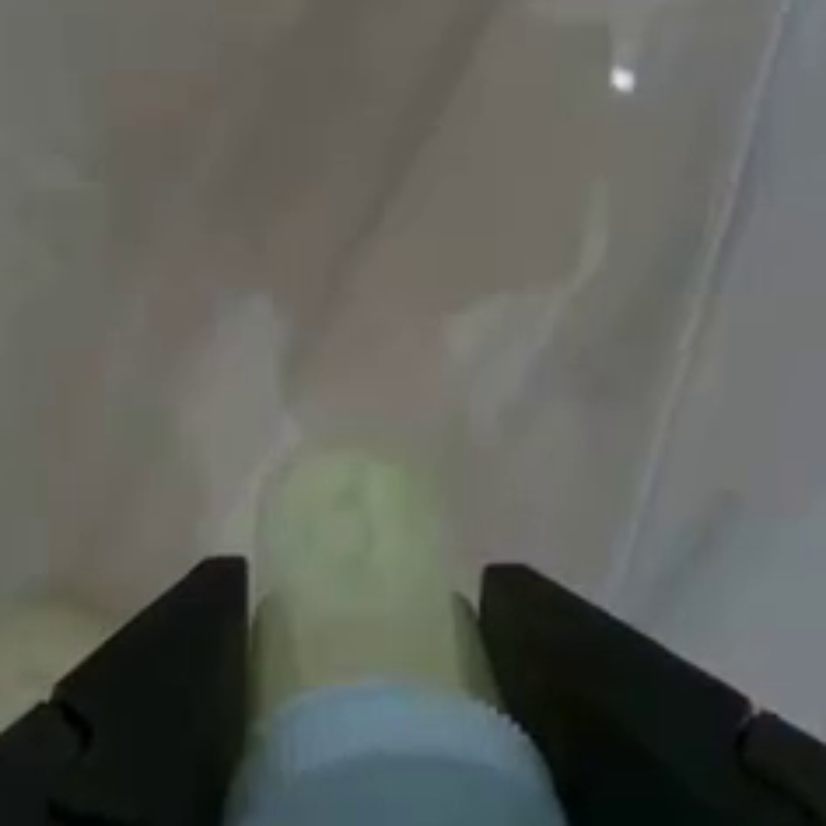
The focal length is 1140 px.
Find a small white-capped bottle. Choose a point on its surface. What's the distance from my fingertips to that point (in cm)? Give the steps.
Where the fingertips would meet: at (387, 629), depth ~ 11.0 cm
Small white-capped bottle: at (390, 806), depth ~ 7.3 cm
Forward = object depth - fingertip depth = 7.3 - 11.0 = -3.7 cm
Right of the fingertips ~ -0.3 cm
Down from the fingertips ~ 0.5 cm
Total distance = sqrt(forward**2 + right**2 + down**2) = sqrt((-3.7)**2 + (-0.3)**2 + 0.5**2) = 3.7 cm
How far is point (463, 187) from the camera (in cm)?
12.9
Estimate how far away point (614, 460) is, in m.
0.14
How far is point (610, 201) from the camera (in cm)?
12.8
